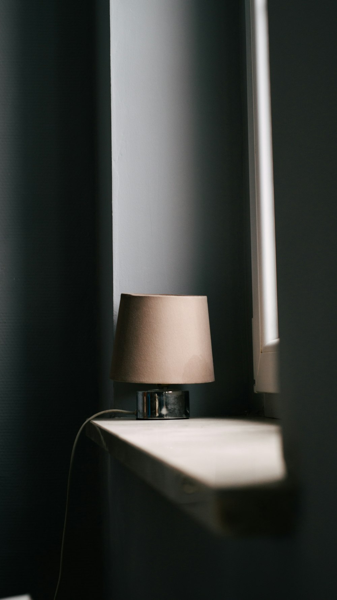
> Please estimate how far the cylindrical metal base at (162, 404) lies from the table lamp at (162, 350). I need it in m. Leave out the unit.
0.11
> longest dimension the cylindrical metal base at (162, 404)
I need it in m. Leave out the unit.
0.10
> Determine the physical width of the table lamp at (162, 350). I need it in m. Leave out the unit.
0.19
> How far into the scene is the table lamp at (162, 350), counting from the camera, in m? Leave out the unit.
1.62
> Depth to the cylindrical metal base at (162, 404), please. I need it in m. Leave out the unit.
1.66
